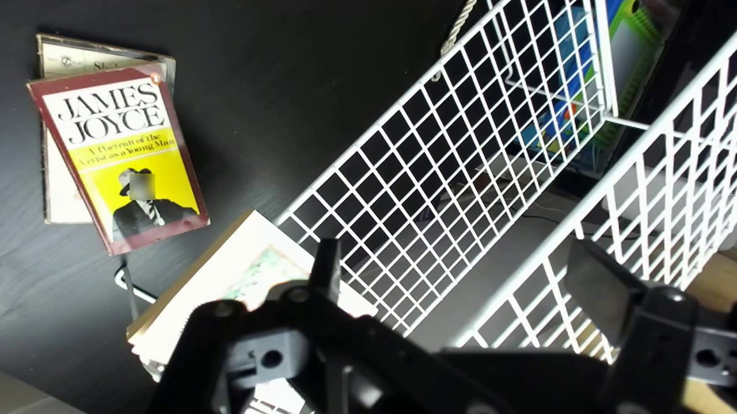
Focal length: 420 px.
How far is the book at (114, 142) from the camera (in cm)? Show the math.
Actual size ~ 18.0 cm
Edges: (95, 72), (144, 245)
Size in the image = sqrt((144 - 95)**2 + (245 - 72)**2) = 180 px
Depth = focal length * actual size / size in the image = 420 * 18.0 / 180 = 42.0 cm
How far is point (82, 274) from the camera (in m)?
0.467
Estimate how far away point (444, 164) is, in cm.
70.8
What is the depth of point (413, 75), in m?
0.599
